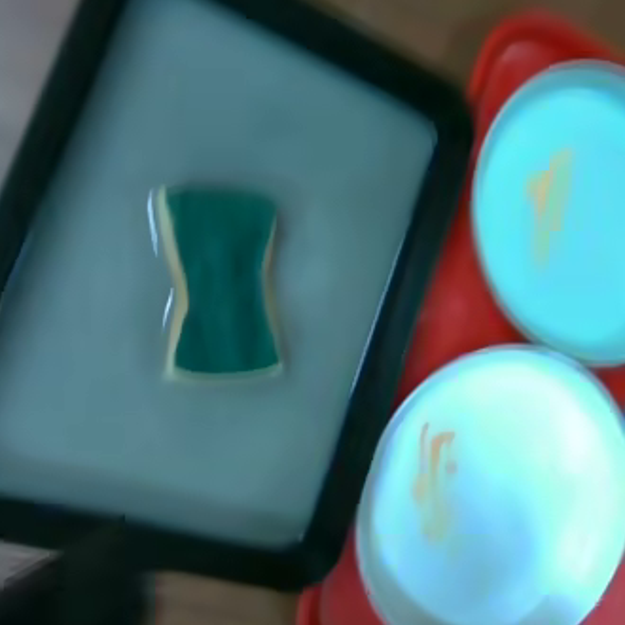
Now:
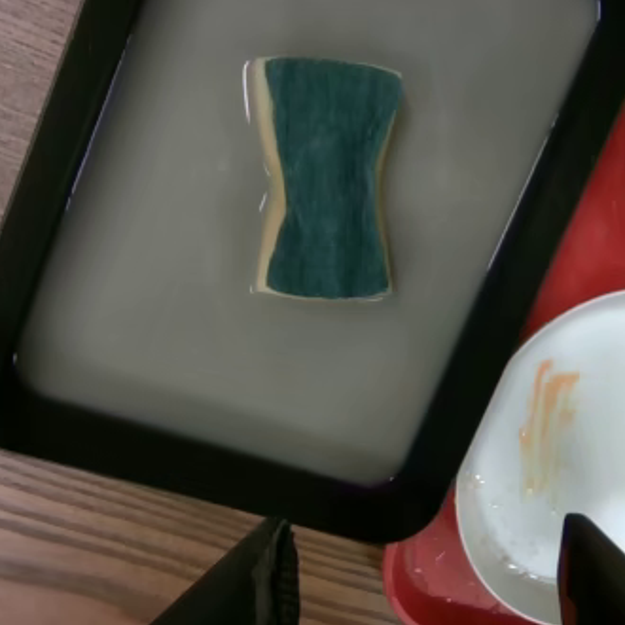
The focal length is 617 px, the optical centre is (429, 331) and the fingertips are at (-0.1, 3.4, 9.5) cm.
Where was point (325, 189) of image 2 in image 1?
[220, 287]
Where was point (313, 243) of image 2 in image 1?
[212, 331]
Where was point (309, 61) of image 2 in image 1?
[200, 191]
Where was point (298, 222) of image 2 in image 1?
[199, 315]
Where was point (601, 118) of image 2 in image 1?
[440, 218]
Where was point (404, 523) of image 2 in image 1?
[310, 571]
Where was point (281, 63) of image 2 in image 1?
[178, 194]
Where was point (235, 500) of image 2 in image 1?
[154, 565]
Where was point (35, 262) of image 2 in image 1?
out of view
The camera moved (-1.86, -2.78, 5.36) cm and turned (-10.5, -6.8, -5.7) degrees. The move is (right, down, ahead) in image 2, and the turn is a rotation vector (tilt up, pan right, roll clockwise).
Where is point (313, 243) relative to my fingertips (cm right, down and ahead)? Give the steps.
Same point in image 1: (212, 331)
Lens distortion: small
With the camera's turn undone = (212, 331) rotated by (10.5, 6.8, 5.7) degrees = (295, 201)
Shift in y = 201 - 243 = -42 px
Pixels from centre = 201 - 331 = -130 px
Depth = (focal length · move down - pixels from centre · move ahead) / shift = (617 · (-2.78) - (-130) · 5.36) / (-42) = (-1715.26 - (-696.8)) / (-42) = -1018.46 / (-42) = 24.2 cm
Right of the camera = (x - centre x) · depth / focal length = (313 - 429) · 24.2 / 617 = -4.5 cm
Down from the camera = (y - centre y) · depth / focal length = (243 - 331) · 24.2 / 617 = -3.5 cm
Offset = (right, down, depth) - fingertips = (-4.5, -3.5, 24.2) - (-0.1, 3.4, 9.5) = (-4.4, -6.9, 14.7) cm
Between the fingers? no
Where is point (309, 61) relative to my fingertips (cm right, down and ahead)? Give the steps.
Same point in image 1: (200, 191)
Lens distortion: small
With the camera's turn undone = (200, 191) rotated by (10.5, 6.8, 5.7) degrees = (290, 53)
Shift in x = 290 - 309 = -19 px
Pixels from centre = 290 - 429 = -139 px
Depth = (focal length · move right - pixels from centre · move ahead) / shift = (617 · (-1.86) - (-139) · 5.36) / (-19) = (-1147.62 - (-745.04)) / (-19) = -402.58 / (-19) = 21.2 cm
Right of the camera = (x - centre x) · depth / focal length = (309 - 429) · 21.2 / 617 = -4.1 cm
Down from the camera = (y - centre y) · depth / focal length = (61 - 331) · 21.2 / 617 = -9.3 cm
Offset = (right, down, depth) - fingertips = (-4.1, -9.3, 21.2) - (-0.1, 3.4, 9.5) = (-4.0, -12.7, 11.7) cm
Between the fingers? no
